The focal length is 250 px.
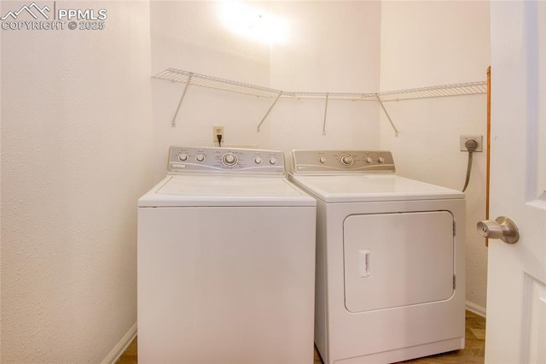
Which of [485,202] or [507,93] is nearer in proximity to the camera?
[507,93]

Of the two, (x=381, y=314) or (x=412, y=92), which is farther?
(x=412, y=92)

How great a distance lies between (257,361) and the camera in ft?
3.26

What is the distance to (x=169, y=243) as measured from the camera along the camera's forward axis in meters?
0.92

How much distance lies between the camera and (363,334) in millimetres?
1108

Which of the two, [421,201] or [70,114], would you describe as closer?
[70,114]

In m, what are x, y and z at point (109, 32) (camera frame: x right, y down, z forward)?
(-0.79, -0.73, 1.19)

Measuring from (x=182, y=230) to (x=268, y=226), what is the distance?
327mm

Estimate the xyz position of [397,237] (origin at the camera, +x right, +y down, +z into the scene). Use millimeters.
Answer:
(570, 251, 1118)

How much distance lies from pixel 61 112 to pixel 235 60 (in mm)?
1323

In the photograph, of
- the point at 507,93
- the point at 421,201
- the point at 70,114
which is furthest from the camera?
the point at 421,201

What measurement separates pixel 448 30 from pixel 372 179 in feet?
3.80

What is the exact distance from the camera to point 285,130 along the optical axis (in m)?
2.08

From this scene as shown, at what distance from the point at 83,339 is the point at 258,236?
850 millimetres

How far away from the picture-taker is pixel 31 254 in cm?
80

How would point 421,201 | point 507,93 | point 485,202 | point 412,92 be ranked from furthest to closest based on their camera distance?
1. point 412,92
2. point 485,202
3. point 421,201
4. point 507,93

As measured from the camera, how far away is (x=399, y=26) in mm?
1997

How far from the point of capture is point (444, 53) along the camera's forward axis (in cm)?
171

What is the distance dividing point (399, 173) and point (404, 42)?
41.1 inches

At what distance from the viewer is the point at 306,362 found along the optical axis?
1025 millimetres

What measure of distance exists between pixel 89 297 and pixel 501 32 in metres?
1.62

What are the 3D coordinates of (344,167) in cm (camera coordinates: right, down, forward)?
(50, -11, 173)

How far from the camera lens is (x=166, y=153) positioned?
173cm
